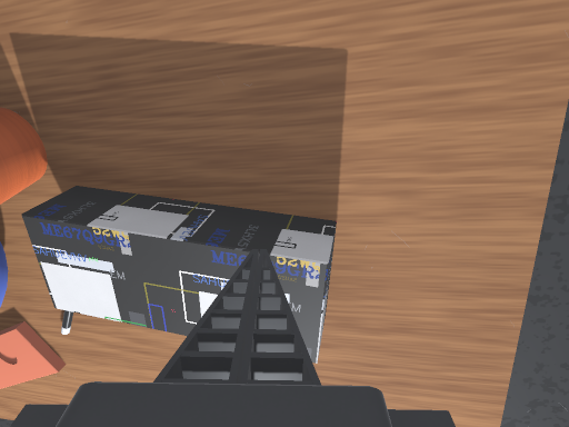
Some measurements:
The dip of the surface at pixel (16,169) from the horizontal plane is 82°.
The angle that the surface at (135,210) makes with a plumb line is 0°.
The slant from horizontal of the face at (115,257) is 0°.
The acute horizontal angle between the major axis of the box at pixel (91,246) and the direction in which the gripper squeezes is 1°.
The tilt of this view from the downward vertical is 30°.
